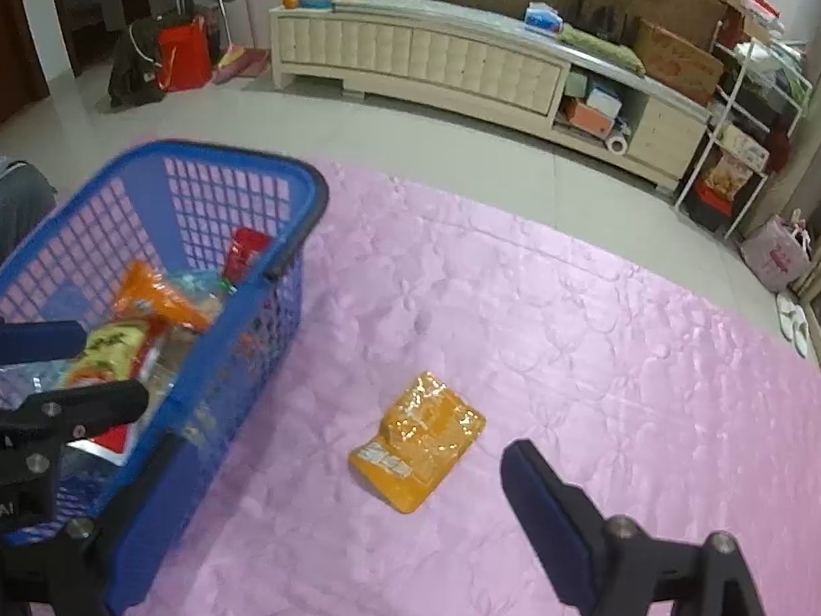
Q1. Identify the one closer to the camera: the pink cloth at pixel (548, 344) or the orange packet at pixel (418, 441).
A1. The orange packet.

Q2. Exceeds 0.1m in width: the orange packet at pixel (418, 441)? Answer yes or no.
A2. No.

